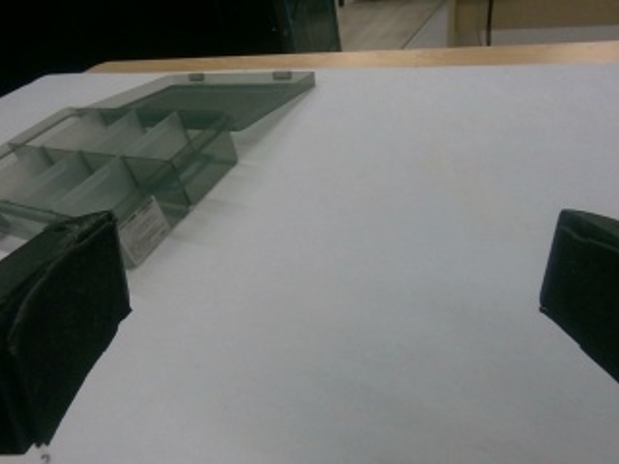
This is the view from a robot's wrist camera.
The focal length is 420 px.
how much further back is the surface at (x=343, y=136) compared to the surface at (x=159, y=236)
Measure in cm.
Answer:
It's 6 centimeters deeper.
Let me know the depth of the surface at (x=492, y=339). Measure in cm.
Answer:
It's 18 centimeters away.
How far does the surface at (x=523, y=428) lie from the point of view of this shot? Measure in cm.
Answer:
About 15 centimeters from the camera.
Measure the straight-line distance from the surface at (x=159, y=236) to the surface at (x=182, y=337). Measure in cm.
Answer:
~8 centimeters
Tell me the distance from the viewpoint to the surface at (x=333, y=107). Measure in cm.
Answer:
Roughly 38 centimeters.
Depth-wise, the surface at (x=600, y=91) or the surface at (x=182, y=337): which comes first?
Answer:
It looks like the surface at (x=182, y=337) is nearer.
